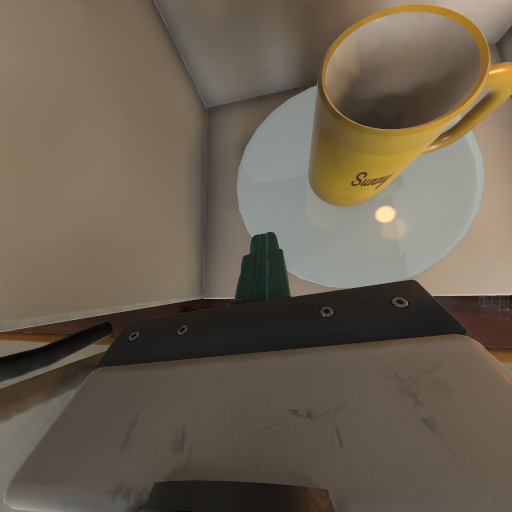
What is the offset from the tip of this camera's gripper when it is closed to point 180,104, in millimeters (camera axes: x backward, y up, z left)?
(-33, 145, 86)

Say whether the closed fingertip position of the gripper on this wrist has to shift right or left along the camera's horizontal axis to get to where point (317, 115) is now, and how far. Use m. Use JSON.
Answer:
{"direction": "right", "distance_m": 0.031}

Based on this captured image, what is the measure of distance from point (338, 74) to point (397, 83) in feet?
0.150

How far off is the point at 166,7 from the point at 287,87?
135mm

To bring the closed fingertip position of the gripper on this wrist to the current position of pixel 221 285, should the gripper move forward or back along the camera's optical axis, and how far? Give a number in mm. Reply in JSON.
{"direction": "forward", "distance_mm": 54}

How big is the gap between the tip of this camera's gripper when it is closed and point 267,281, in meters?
0.062

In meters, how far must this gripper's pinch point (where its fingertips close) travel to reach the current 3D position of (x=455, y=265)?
0.177

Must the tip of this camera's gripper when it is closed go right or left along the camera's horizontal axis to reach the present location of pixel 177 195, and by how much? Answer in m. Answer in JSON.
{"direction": "left", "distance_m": 0.083}

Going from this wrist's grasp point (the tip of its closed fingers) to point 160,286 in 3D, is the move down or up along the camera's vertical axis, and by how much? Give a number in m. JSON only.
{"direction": "down", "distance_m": 0.034}

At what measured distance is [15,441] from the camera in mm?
64

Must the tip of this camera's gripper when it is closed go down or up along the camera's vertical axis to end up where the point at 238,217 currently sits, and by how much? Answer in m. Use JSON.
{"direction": "up", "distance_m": 0.035}

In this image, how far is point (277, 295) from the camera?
85 mm

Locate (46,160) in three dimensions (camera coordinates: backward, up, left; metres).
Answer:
(-0.079, 0.042, 0.092)

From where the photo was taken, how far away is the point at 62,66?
87 mm

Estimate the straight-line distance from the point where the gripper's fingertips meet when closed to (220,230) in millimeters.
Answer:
85

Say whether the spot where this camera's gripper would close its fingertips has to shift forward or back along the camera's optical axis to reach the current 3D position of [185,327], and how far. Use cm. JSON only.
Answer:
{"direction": "back", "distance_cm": 8.6}

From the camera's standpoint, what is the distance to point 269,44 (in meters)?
0.183

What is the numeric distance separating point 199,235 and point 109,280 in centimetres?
11.4

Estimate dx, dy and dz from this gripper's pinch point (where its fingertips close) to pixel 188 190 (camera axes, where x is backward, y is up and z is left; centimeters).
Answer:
(-3.9, 5.9, 8.0)

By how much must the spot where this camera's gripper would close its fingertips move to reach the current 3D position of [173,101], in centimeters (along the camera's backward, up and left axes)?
(-2.2, 13.8, 8.8)
